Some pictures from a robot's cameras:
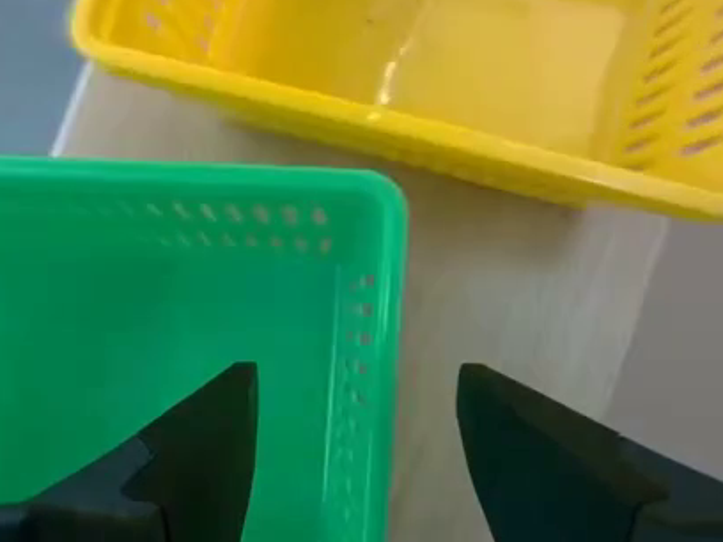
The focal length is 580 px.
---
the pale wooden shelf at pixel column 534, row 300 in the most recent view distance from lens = 0.195 meters.
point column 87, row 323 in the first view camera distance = 0.186 meters.
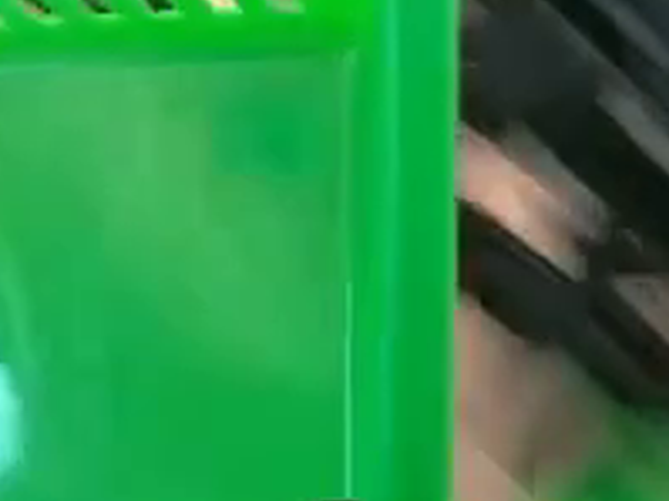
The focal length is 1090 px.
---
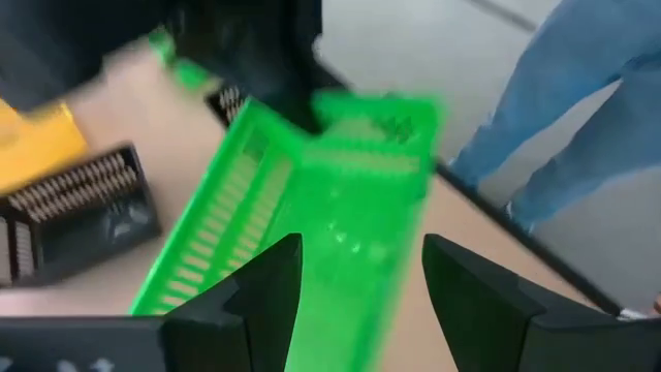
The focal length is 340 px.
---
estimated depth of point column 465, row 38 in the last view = 1.867 meters.
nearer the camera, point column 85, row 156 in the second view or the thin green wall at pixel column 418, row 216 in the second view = The thin green wall at pixel column 418, row 216 in the second view.
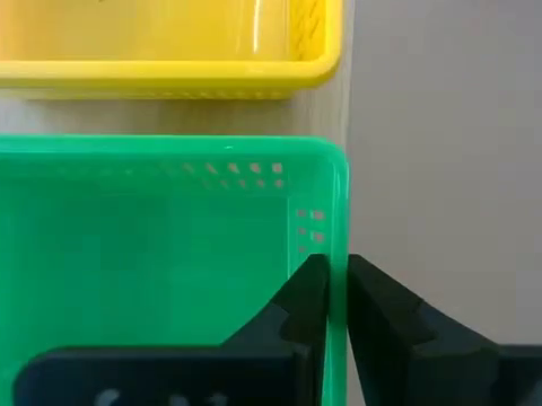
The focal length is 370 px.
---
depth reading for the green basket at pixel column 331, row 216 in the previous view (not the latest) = 0.199 meters.
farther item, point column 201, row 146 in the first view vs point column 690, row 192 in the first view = Point column 201, row 146 in the first view.
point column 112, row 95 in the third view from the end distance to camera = 0.197 meters.
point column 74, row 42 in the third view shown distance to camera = 0.084 meters.
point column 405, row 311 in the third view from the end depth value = 0.078 meters.
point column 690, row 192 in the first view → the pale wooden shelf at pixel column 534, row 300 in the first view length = 0.075 meters.
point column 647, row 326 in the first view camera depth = 0.340 meters.
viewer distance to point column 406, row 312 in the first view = 0.195 meters.
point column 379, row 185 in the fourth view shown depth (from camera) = 0.285 meters.
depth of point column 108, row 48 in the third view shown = 0.090 meters.
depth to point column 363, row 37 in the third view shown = 1.879 meters.
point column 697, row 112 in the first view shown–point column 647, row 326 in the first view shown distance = 0.212 meters.
